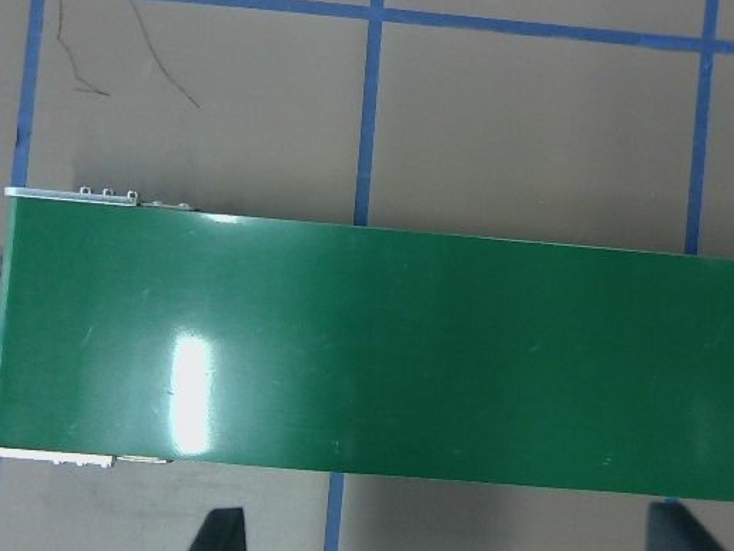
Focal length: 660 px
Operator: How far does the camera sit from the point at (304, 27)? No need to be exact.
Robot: 48 cm.
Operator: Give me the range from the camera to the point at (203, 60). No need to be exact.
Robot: 48 cm.
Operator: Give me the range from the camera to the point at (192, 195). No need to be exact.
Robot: 47 cm.
